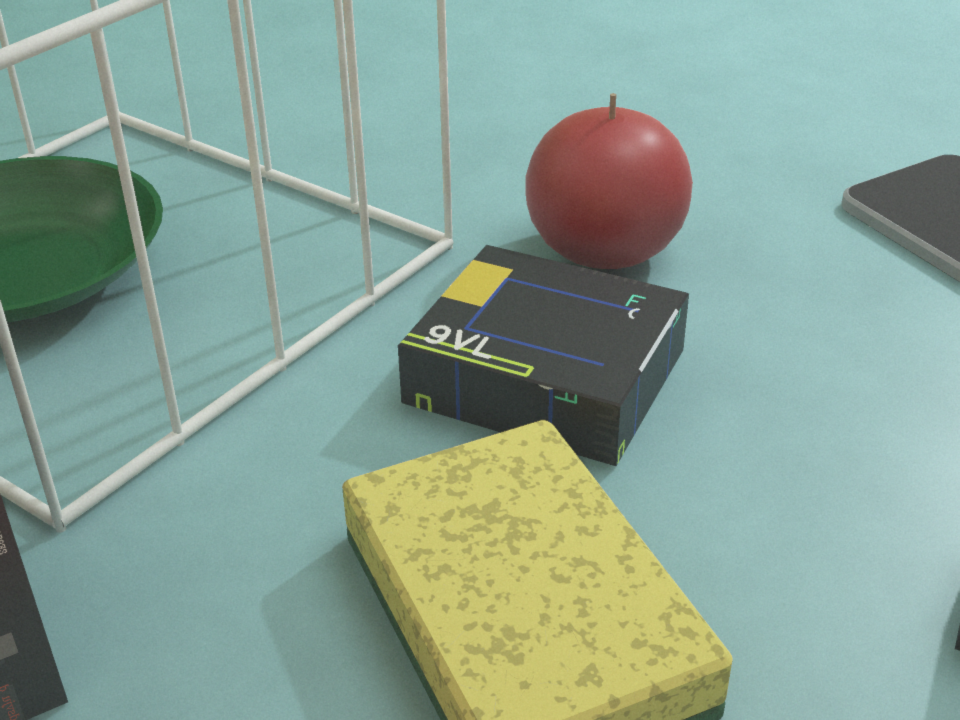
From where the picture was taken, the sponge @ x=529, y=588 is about 35.7 centimetres away.
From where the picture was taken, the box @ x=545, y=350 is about 44.2 centimetres away.
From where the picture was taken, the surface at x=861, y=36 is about 72.5 centimetres away.
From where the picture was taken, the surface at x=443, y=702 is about 34.2 centimetres away.
